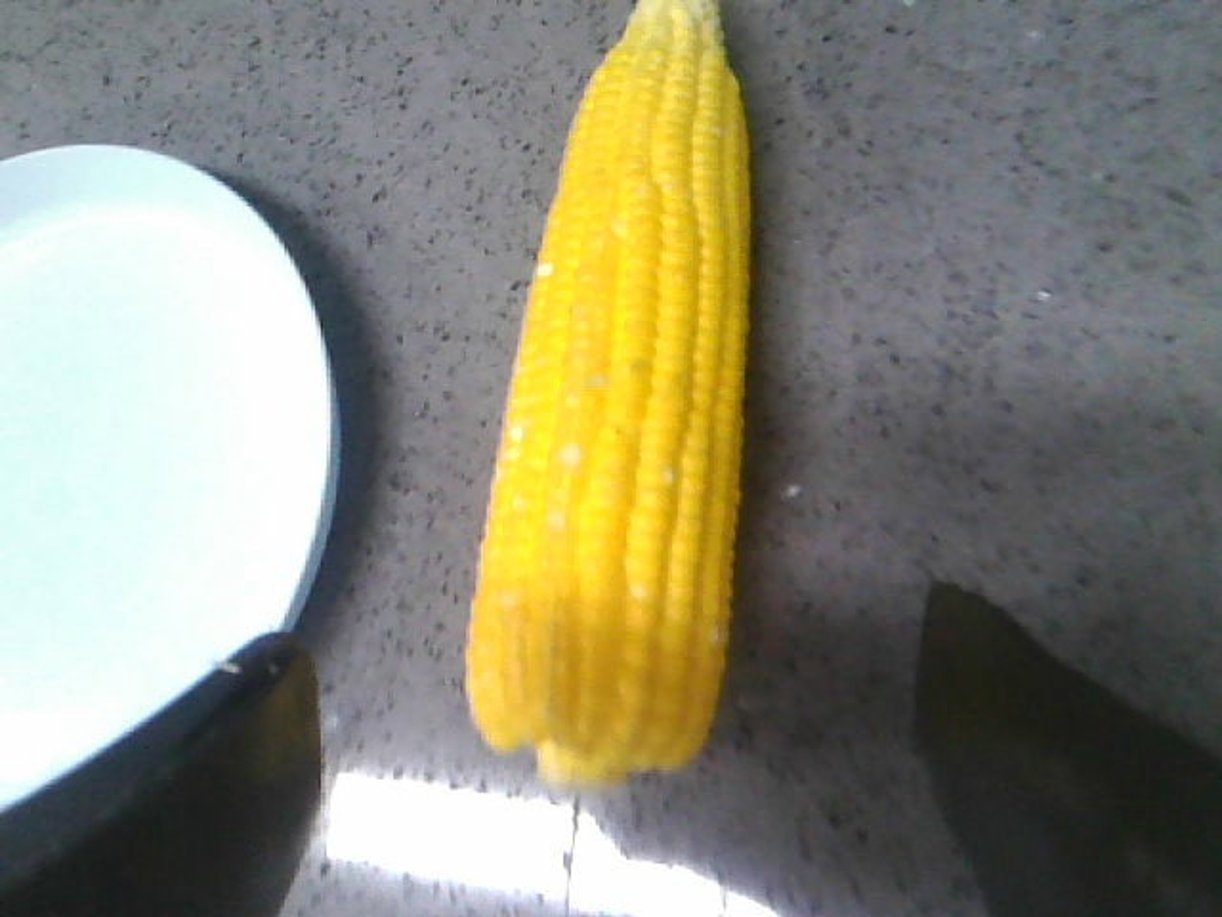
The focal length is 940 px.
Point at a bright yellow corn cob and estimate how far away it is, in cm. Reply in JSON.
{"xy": [600, 610], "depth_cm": 17.1}
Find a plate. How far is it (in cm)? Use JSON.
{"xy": [167, 402], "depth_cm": 25.6}
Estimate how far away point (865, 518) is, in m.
0.210
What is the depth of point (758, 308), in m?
0.229
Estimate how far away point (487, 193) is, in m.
0.256
